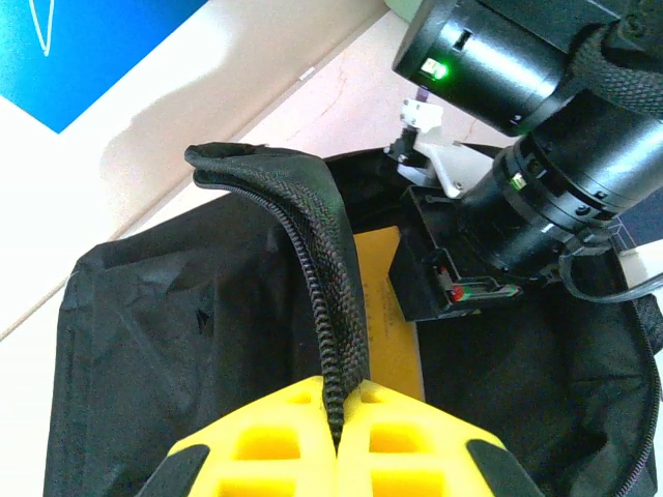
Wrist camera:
The point at <276, 459> lies at roughly 0.07 meters from the camera.
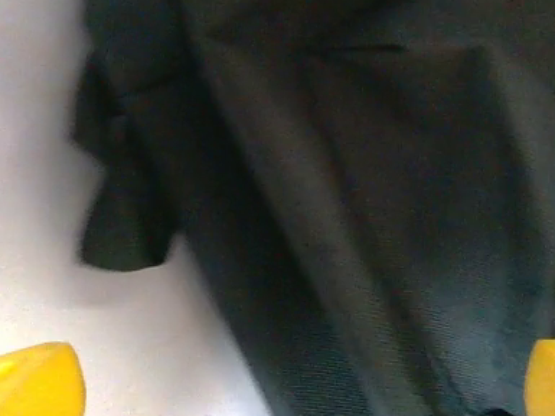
The point at <36, 23> lies at roughly 0.17 meters from the camera.
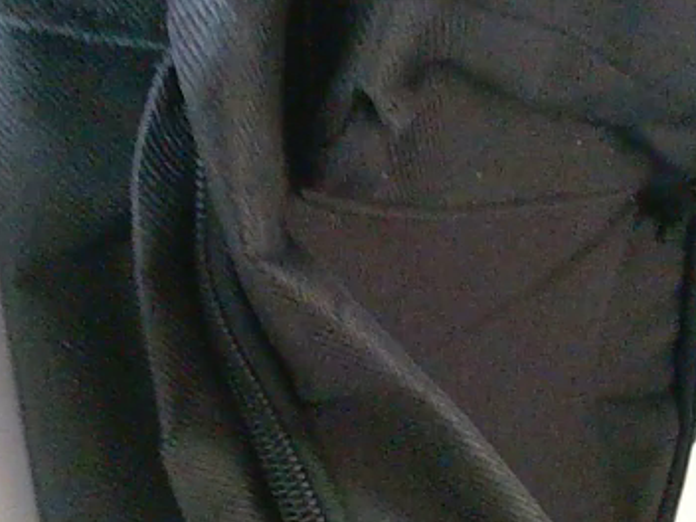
The point at <639, 410> lies at roughly 0.30 meters from the camera.
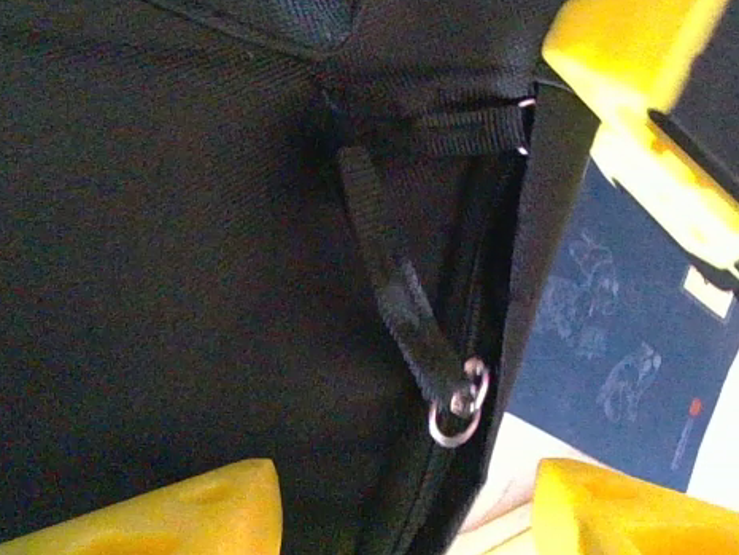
The point at <738, 27> lies at roughly 0.10 meters from the camera.
